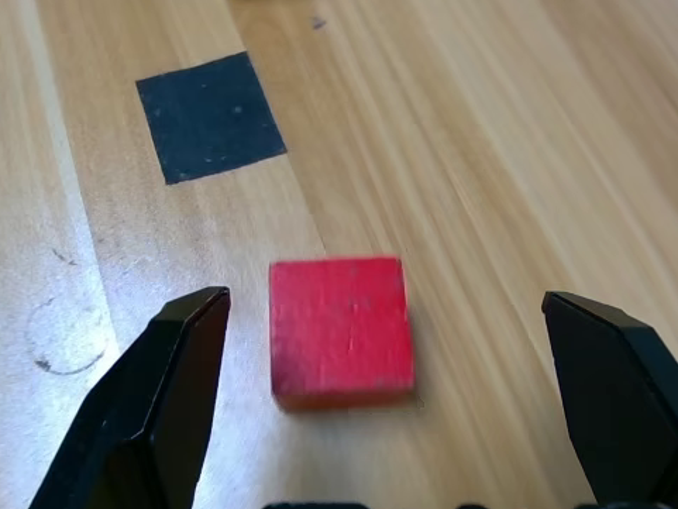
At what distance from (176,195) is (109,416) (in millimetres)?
142

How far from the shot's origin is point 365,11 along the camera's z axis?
252 mm

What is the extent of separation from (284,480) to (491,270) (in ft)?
0.325

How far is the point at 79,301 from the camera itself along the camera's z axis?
19.2 cm

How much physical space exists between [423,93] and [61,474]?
201mm

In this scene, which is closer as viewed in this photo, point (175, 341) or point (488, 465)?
point (175, 341)

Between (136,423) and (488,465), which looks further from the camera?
(488,465)

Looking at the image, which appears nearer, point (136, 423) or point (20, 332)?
point (136, 423)

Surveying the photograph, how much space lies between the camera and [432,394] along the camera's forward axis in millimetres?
177

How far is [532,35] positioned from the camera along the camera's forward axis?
0.246m

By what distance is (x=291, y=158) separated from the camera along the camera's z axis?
0.219m

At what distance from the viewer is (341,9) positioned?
0.253 m

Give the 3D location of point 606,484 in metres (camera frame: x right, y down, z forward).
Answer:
(0.048, 0.041, 0.097)

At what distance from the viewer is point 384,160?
0.218 meters

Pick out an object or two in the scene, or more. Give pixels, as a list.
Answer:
- red block (337, 329)

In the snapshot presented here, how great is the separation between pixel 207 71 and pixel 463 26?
11.2 centimetres

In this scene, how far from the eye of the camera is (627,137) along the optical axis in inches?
8.72

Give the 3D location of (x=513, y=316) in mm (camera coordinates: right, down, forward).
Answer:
(59, 21, 188)
